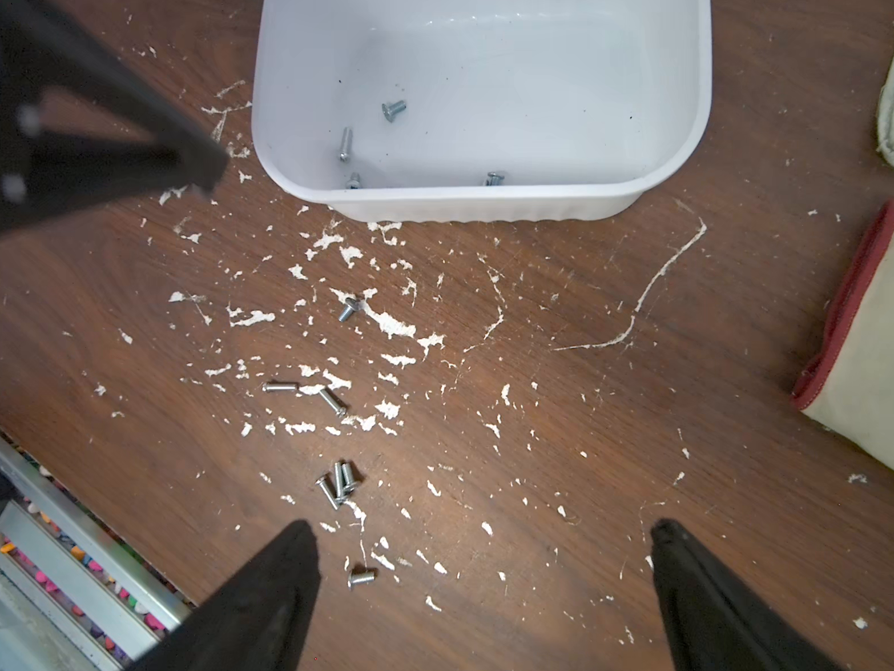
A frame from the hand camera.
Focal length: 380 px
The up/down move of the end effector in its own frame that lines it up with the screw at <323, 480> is 109 mm down.
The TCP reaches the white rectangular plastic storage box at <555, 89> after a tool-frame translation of 49 mm right, 106 mm up and 241 mm forward.
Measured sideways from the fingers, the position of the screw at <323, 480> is 105 mm left.
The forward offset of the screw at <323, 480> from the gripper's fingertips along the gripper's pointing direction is 120 mm.
